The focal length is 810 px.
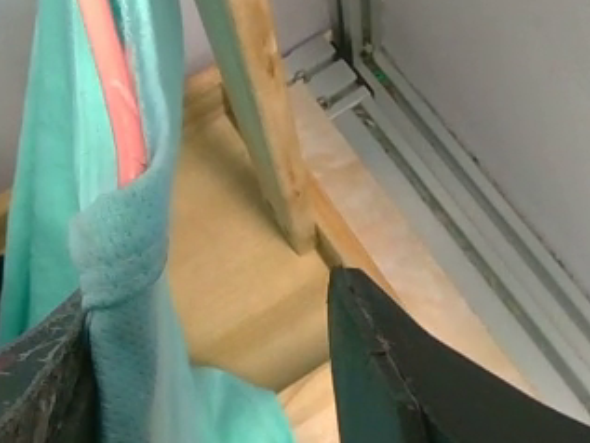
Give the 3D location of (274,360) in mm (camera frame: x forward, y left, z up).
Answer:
(547, 15, -92)

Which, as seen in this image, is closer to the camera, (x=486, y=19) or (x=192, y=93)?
(x=486, y=19)

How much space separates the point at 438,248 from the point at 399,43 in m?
0.151

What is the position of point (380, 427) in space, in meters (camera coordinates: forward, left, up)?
(0.098, -0.010, -0.024)

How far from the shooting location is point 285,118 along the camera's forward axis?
38.2 cm

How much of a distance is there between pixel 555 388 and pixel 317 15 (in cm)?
31.3

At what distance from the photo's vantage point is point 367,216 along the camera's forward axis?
0.573 meters

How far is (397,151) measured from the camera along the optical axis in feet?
1.993

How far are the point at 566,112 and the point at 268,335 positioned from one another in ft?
0.801

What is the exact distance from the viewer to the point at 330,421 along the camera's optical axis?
0.535 m

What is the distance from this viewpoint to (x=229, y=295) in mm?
564

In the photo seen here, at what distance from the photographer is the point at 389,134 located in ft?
2.007

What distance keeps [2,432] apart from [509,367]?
0.501 meters

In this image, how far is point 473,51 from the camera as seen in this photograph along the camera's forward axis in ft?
1.579

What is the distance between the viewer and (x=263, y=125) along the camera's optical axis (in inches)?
14.88

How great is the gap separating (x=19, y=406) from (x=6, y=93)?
459 mm

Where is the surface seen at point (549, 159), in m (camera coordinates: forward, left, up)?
(0.482, -0.150, 0.037)

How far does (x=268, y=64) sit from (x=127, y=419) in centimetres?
23.7

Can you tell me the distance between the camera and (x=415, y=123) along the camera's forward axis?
2.008 ft
